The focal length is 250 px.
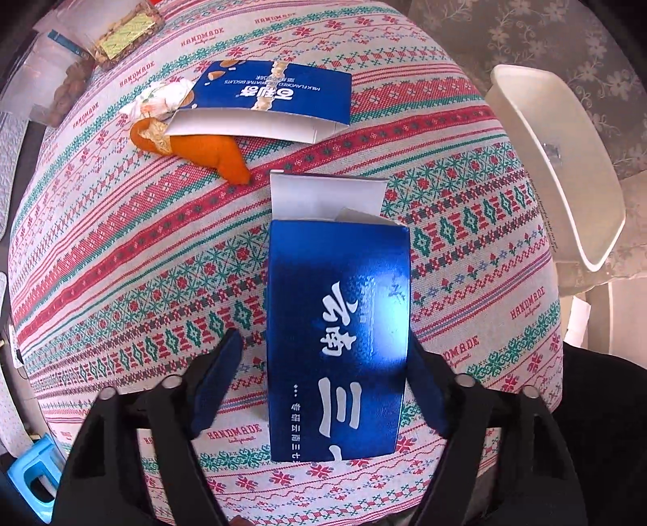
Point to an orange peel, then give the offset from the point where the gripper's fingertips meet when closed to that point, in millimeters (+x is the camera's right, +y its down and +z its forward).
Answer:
[214, 155], offset (-56, -95, -14)

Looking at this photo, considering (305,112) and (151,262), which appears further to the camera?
(151,262)

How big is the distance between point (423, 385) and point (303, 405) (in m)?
0.046

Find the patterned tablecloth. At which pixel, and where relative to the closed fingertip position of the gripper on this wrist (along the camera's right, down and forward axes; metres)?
(121, 251), offset (-0.136, -0.046, 0.001)

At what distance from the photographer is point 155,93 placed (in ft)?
0.366

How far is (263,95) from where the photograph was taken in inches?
3.98

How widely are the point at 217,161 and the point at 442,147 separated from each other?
0.437 feet

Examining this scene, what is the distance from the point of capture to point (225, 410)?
0.126m

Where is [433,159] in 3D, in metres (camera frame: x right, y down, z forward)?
(0.069, -0.065, 0.129)

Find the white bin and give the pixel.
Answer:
[557,161]

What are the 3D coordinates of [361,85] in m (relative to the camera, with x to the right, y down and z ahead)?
(0.028, -0.120, 0.131)

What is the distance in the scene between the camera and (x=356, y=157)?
0.130 meters

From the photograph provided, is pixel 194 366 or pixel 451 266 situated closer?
pixel 194 366

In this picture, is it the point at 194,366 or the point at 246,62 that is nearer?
the point at 194,366

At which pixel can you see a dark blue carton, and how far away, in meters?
(339, 323), 0.090 meters

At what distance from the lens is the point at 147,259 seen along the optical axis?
131mm

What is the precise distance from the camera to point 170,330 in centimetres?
12.9

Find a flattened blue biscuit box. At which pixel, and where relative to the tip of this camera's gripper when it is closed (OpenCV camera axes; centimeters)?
(271, 96), offset (-2.3, -12.0, -2.9)

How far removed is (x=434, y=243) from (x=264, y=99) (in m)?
0.118

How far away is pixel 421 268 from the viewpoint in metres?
0.129

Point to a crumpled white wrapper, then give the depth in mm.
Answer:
(161, 96), 113 mm

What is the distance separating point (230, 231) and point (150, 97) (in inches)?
4.71

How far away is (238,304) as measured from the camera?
0.425ft
